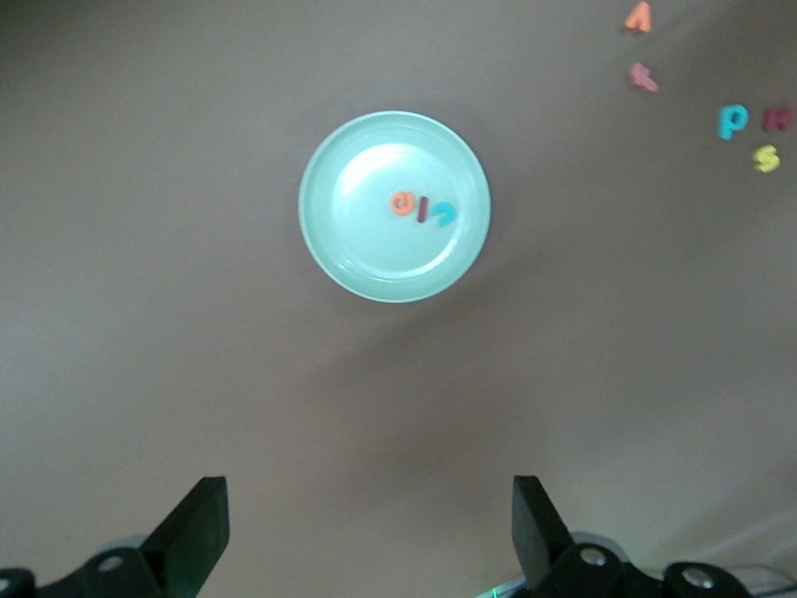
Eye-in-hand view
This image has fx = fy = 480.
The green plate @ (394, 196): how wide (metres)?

approximately 0.198 metres

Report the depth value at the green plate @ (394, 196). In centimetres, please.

approximately 51.5 centimetres

